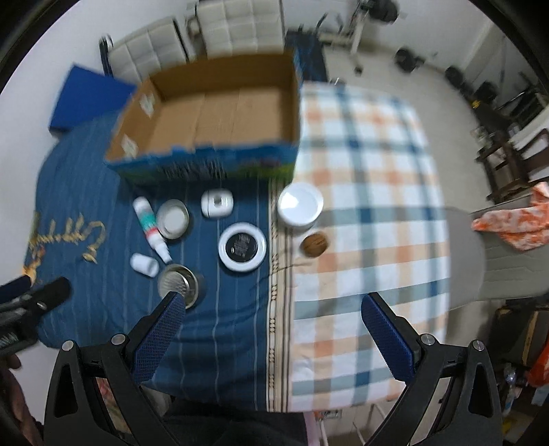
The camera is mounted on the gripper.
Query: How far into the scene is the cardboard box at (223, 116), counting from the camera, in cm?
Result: 39.5 cm
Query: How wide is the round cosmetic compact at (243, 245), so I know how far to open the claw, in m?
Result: 0.078 m
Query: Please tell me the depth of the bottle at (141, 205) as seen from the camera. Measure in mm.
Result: 354 mm
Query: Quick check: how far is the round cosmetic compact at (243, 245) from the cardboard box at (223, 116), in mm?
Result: 280 mm
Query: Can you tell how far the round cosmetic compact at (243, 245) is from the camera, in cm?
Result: 33.7 cm
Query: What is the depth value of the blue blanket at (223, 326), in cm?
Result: 32.7 cm
